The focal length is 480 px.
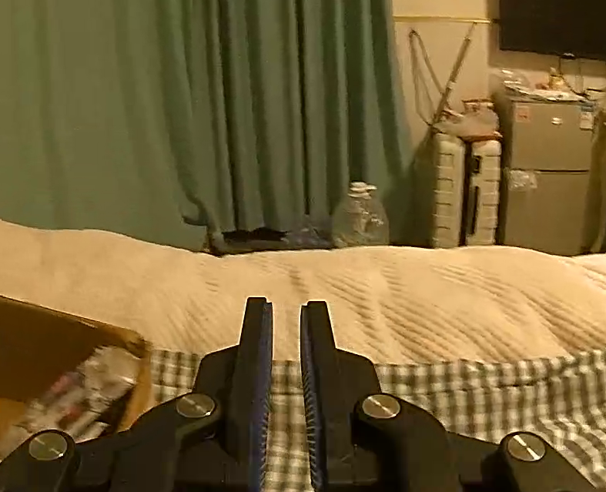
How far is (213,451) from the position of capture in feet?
0.254

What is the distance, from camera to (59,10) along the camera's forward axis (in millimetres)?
1113

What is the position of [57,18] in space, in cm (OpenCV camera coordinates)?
(-70.2, -63.1, 111.0)

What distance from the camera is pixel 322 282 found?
62.9 centimetres

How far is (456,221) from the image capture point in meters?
1.917

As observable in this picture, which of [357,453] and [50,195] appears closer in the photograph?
[357,453]

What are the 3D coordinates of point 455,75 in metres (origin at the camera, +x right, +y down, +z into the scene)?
(0.733, -0.794, 2.074)

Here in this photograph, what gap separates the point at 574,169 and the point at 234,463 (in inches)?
83.35

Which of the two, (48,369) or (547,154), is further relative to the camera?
(547,154)

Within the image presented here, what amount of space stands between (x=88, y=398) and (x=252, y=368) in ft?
1.033

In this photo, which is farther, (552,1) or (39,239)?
(552,1)

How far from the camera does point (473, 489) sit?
70mm

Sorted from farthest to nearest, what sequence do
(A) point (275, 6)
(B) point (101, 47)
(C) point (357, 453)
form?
(A) point (275, 6), (B) point (101, 47), (C) point (357, 453)

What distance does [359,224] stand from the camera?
186.6 centimetres

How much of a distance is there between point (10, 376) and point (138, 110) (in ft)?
4.466

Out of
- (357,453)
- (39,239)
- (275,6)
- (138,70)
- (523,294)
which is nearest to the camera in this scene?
(357,453)

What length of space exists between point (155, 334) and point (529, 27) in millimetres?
2124

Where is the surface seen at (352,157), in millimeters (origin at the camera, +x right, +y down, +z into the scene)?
(246, -436, 2324)

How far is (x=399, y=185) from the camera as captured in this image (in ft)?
7.526

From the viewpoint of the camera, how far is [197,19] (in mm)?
2095

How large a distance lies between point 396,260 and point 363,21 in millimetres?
1756

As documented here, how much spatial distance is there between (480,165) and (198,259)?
1.421 meters

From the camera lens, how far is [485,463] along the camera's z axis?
0.073 meters
